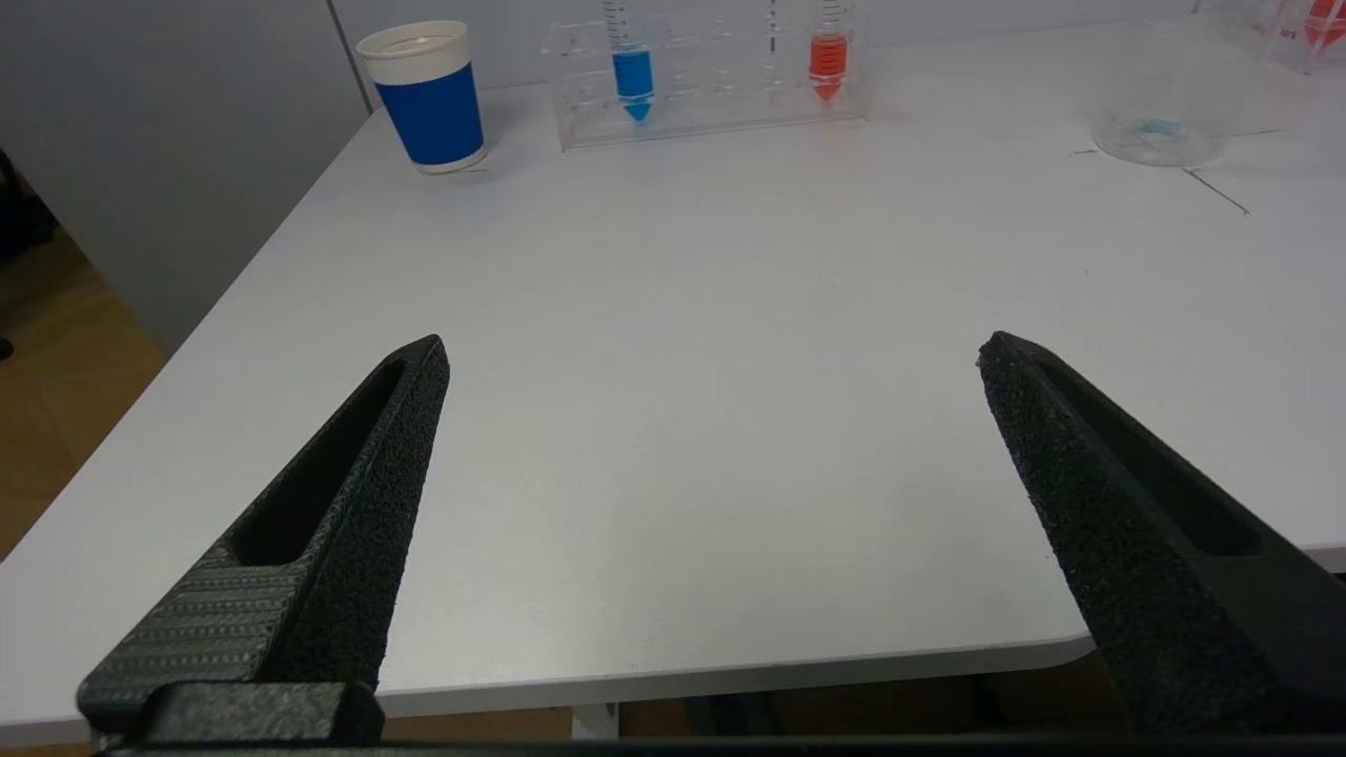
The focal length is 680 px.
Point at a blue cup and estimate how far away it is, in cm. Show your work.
Location: (426, 97)
Edges: (384, 105), (477, 90)
Apparent size = √((477 − 384)² + (105 − 90)²) = 94 px
Physical size ≈ 6.7 cm
Depth = focal length × physical size ÷ apparent size = 680 × 6.7 ÷ 94 = 48.5 cm
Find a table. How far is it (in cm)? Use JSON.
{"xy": [673, 442], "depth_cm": 29.0}
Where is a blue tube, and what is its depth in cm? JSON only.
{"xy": [633, 82], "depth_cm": 53.0}
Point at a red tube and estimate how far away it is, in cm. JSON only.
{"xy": [827, 57], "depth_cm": 49.6}
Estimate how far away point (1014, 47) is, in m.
0.609
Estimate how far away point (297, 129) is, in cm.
74.2
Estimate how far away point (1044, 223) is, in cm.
38.5
